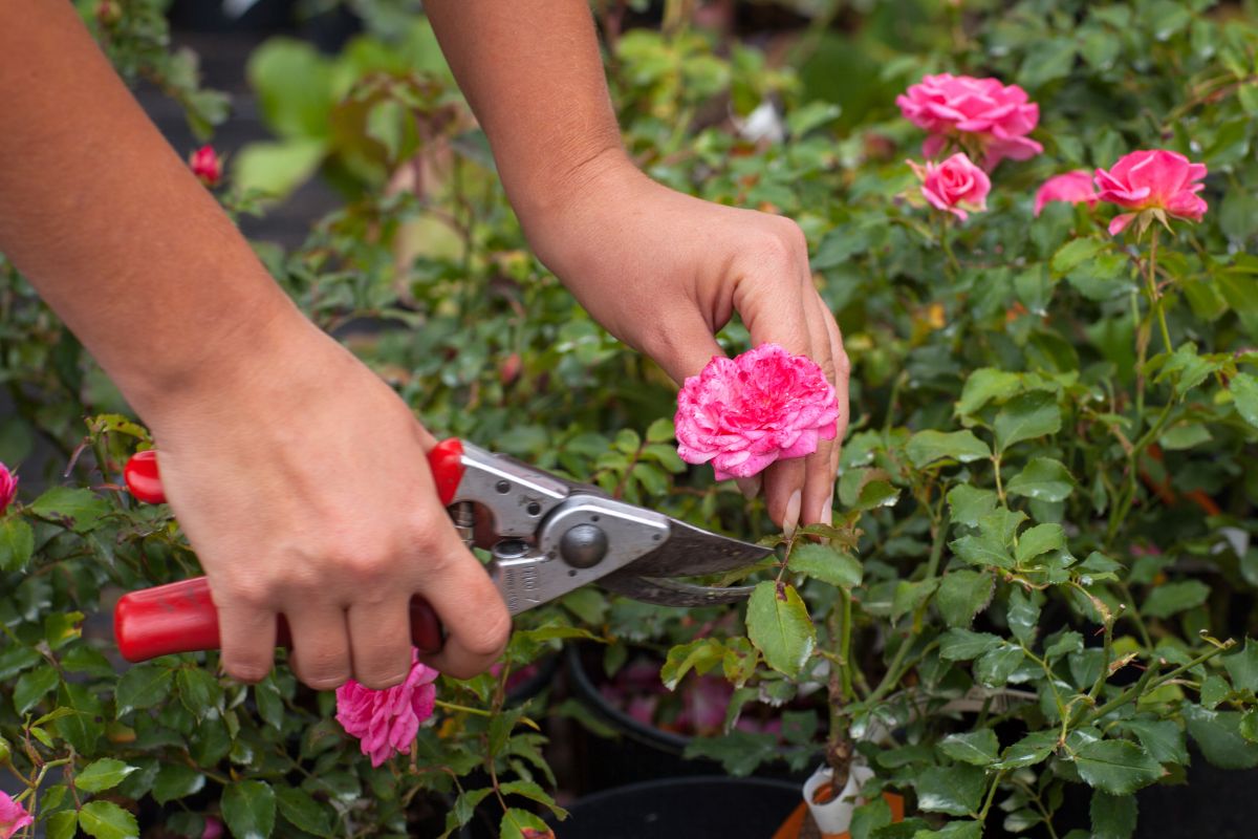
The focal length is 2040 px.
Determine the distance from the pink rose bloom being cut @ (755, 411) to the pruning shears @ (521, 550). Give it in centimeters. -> Approximately 9cm
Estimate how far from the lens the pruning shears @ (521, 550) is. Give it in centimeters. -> Approximately 66cm
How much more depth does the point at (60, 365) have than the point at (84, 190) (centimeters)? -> Approximately 39cm
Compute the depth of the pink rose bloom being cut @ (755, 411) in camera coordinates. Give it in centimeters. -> Approximately 63cm
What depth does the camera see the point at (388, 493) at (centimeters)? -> Approximately 56cm
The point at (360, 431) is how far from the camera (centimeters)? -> Approximately 56cm
